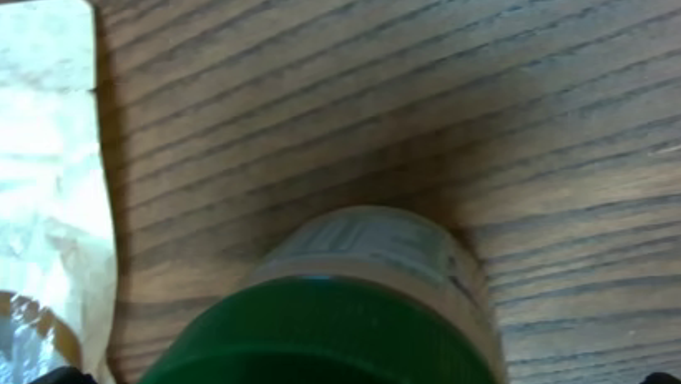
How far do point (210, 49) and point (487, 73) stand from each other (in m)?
0.07

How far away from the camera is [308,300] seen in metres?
0.08

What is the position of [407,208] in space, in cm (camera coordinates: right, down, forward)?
(1.9, 0.5, 14.7)

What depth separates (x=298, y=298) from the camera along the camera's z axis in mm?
81

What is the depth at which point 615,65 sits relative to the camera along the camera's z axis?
13.0 centimetres

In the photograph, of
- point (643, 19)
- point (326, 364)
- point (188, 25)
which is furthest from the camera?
point (188, 25)

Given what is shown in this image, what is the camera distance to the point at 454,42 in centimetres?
13.7

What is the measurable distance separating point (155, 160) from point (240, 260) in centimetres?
3.8

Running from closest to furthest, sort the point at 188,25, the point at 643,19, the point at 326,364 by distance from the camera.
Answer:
1. the point at 326,364
2. the point at 643,19
3. the point at 188,25

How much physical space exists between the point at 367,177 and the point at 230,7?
58 mm

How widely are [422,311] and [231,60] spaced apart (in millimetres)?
95

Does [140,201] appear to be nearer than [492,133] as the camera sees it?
No

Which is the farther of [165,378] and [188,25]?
[188,25]

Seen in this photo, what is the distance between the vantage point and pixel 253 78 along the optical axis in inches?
5.87

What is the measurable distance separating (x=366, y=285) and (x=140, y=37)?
10.6 cm

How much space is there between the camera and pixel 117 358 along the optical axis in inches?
6.87

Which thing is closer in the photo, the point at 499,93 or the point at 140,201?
the point at 499,93

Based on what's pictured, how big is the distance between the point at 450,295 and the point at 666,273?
0.253 ft

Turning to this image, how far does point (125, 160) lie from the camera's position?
16.1 centimetres

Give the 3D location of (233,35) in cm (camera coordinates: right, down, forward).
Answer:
(-2.9, -4.2, 14.8)

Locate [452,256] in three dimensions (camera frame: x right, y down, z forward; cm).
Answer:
(2.6, 1.5, 12.1)

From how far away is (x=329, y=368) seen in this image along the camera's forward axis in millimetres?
68

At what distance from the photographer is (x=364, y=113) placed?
145 millimetres
